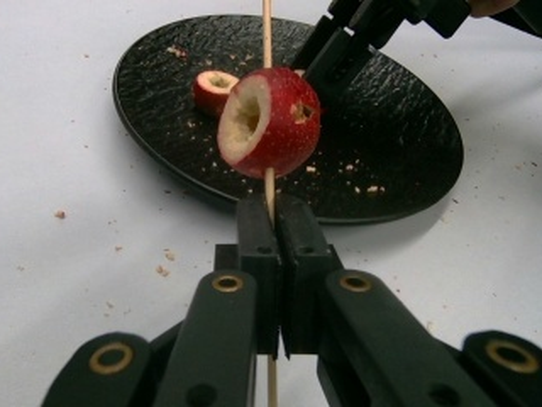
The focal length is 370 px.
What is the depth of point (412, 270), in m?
0.175
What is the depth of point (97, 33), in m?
0.282
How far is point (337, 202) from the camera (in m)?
0.171
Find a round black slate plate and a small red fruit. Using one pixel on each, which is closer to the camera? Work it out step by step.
Round black slate plate: at (380, 170), depth ≈ 20.0 cm
Small red fruit: at (268, 131), depth ≈ 8.5 cm
Depths: 8.5 < 20.0
Answer: small red fruit
